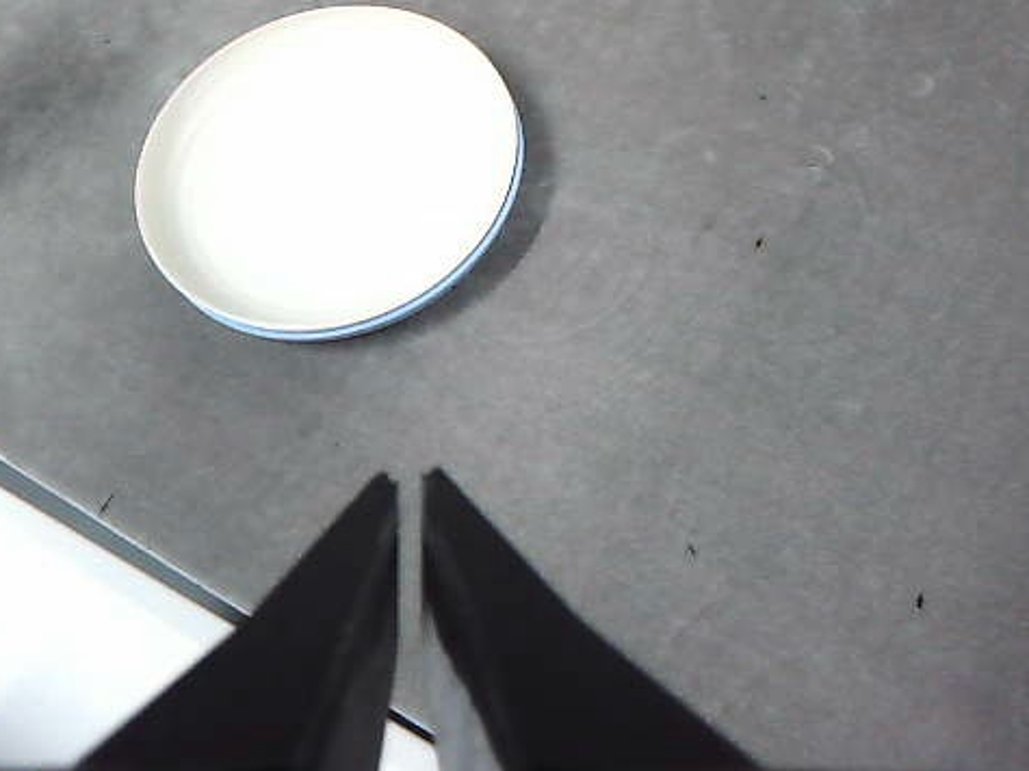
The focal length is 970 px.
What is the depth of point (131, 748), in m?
0.069
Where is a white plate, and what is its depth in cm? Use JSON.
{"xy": [332, 165], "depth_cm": 52.7}
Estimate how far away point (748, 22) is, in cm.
52.1
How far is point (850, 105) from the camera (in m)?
0.478
